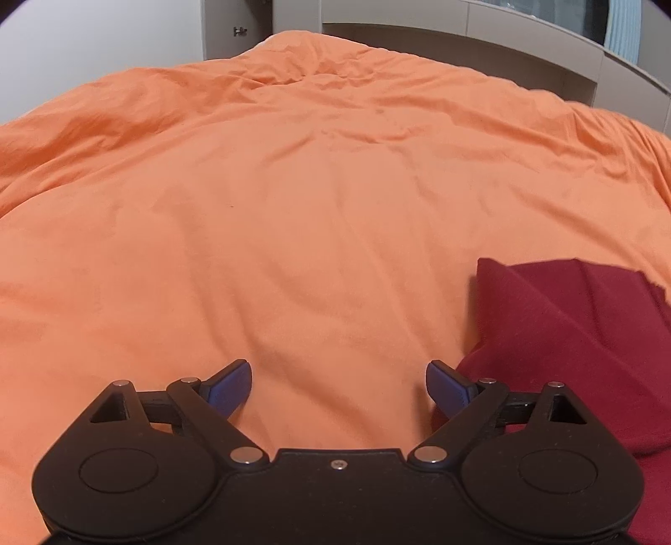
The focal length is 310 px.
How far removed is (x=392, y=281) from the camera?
0.653 ft

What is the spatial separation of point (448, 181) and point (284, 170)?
6.94 inches

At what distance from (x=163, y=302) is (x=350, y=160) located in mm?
254

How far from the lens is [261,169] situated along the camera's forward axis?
0.960 feet

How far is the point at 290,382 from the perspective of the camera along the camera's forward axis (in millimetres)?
149

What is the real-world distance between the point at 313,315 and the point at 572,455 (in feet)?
0.478

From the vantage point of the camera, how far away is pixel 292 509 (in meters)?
0.045

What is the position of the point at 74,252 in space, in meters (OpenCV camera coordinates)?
(-0.211, -0.029, 0.180)

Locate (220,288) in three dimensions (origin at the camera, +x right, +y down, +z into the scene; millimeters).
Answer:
(-74, 0, 185)

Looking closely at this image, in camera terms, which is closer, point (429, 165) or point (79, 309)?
point (79, 309)

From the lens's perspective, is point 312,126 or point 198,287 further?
point 312,126

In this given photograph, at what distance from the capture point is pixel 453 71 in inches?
24.90

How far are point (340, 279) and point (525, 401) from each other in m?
0.132

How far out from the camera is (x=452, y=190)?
299mm

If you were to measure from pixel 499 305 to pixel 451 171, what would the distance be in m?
0.225

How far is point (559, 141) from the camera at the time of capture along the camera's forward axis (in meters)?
0.438

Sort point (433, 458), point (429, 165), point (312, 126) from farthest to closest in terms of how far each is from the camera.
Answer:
point (312, 126)
point (429, 165)
point (433, 458)

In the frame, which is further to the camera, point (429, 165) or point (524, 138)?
point (524, 138)

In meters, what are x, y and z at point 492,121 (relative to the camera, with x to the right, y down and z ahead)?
(0.288, -0.316, 0.481)

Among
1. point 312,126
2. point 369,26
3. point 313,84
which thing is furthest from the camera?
point 369,26

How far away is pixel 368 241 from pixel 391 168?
149 millimetres

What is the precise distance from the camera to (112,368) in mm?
133

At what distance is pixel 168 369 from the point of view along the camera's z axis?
14.5cm
